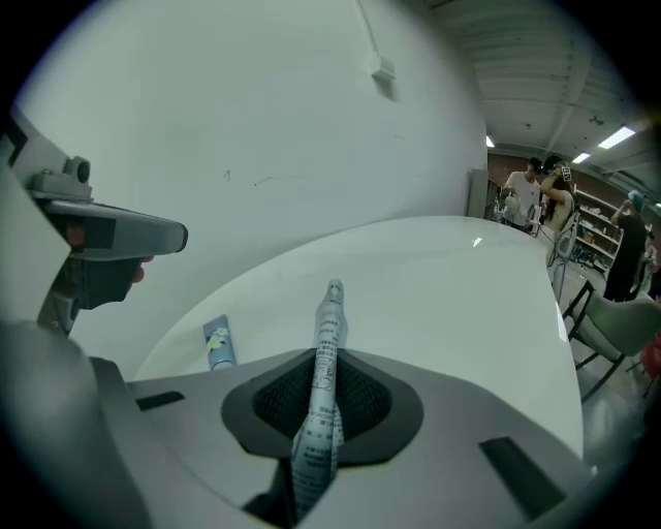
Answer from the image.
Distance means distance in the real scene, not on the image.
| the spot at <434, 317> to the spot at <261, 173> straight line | 0.433m |
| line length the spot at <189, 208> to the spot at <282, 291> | 0.290m |
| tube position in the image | <328, 330> |
